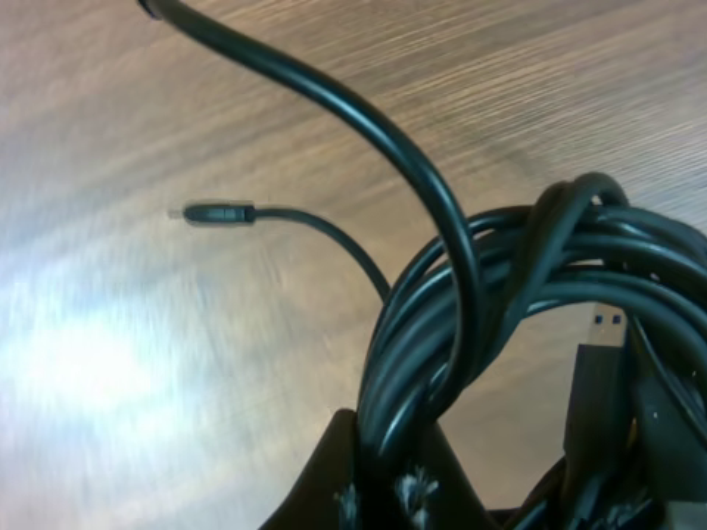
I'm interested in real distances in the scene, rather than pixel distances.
Between the spot at pixel (74, 445) and the spot at pixel (594, 153), the distance is 0.282 meters.
The spot at pixel (153, 68) lies at a distance from the spot at pixel (626, 156) of about 0.235 meters.
A straight line from the spot at pixel (626, 449) to the spot at pixel (377, 59) would be 0.200 meters long.
Checking the spot at pixel (626, 449) against the spot at pixel (377, 59), the farther from the camera turns out to be the spot at pixel (377, 59).
